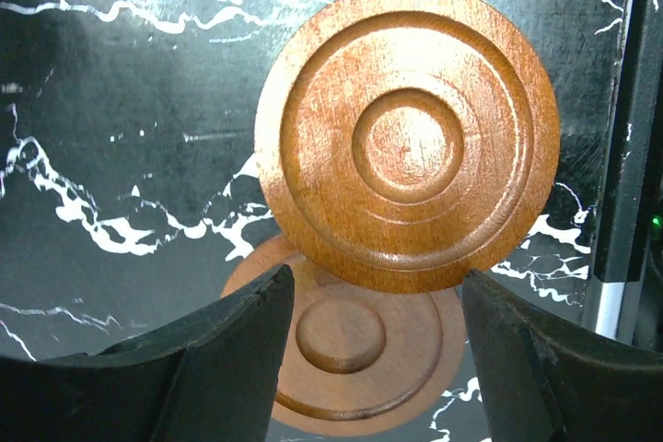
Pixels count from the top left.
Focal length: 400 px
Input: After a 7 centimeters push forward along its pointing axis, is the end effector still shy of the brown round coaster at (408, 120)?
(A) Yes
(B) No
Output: B
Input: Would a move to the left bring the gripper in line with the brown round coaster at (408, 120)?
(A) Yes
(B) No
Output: B
